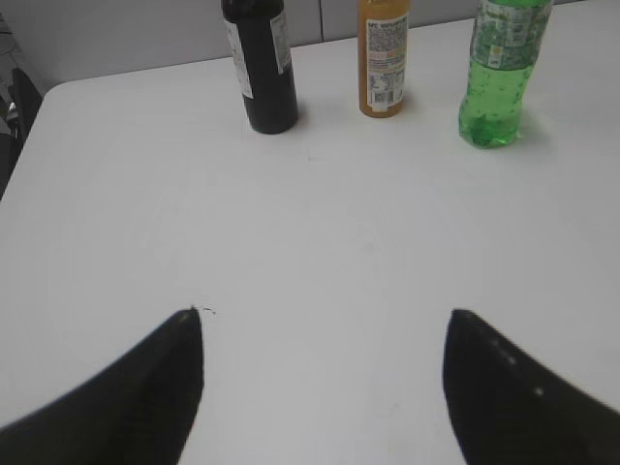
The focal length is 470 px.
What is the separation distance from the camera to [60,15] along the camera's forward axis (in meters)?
0.60

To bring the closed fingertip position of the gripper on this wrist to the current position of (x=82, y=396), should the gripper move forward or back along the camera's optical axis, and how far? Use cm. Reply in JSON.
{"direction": "back", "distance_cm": 4.1}

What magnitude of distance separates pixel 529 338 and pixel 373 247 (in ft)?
0.48

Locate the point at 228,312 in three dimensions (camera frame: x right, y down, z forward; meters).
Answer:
(-0.072, 0.079, 0.404)

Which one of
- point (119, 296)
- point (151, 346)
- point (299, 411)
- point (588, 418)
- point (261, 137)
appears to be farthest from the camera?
point (261, 137)

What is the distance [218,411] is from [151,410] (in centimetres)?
28.5

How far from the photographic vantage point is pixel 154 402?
0.09 m

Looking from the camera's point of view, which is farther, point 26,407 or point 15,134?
point 15,134

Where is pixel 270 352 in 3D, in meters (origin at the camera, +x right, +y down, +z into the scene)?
(-0.034, 0.106, 0.377)

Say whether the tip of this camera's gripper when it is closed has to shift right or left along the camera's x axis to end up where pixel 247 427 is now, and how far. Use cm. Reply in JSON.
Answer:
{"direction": "left", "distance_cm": 4.9}

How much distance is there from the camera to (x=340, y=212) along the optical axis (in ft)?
1.53

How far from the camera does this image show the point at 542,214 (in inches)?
17.23

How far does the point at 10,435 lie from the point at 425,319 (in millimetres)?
348

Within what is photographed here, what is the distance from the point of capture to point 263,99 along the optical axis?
0.51m

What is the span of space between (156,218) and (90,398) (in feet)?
1.39

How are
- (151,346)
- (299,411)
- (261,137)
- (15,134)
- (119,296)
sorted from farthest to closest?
1. (15,134)
2. (261,137)
3. (119,296)
4. (299,411)
5. (151,346)

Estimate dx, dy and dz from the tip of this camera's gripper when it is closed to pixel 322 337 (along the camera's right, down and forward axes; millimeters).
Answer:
(5, 63, 262)

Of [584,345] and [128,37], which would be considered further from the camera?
[128,37]

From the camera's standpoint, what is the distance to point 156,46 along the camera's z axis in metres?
0.65

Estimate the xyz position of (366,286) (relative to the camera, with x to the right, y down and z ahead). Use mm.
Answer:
(46, 58, 409)

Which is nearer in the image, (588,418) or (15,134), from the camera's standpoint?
(588,418)

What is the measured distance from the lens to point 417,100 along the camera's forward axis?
0.57 m

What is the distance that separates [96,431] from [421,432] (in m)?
0.30

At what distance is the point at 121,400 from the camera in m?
0.08

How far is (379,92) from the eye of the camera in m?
0.52

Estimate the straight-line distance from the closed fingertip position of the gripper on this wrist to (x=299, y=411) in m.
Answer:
0.25

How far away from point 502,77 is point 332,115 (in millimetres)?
212
